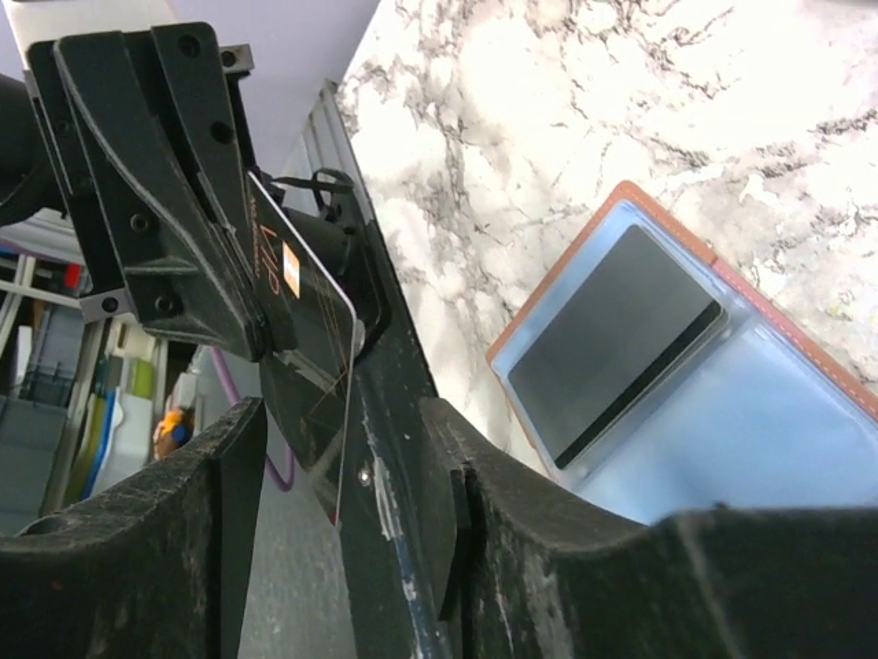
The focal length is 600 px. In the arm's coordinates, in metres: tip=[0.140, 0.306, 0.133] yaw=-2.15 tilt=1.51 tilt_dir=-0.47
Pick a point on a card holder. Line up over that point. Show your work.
Card holder: pixel (690, 408)
Spot straight below the gripper: (342, 406)
Gap right in the image ≈ 0.024 m
Gap up in the image ≈ 0.016 m
Image right, in the arm's axes = (cos(yaw), sin(yaw)) = (cos(-2.15), sin(-2.15)) = (-0.547, -0.837)
Image up, in the arm's axes = (-sin(yaw), cos(yaw)) = (0.837, -0.547)
Move = gap right * image right + gap up * image up = 0.024 * (-0.547, -0.837) + 0.016 * (0.837, -0.547) = (0.000, -0.029) m
New position = tip + move = (0.140, 0.306) + (0.000, -0.029) = (0.140, 0.277) m
Length of the move = sqrt(0.000^2 + (-0.029)^2) = 0.029 m
Lined up before the move (within 0.02 m)? 0.029 >= 0.02, so no
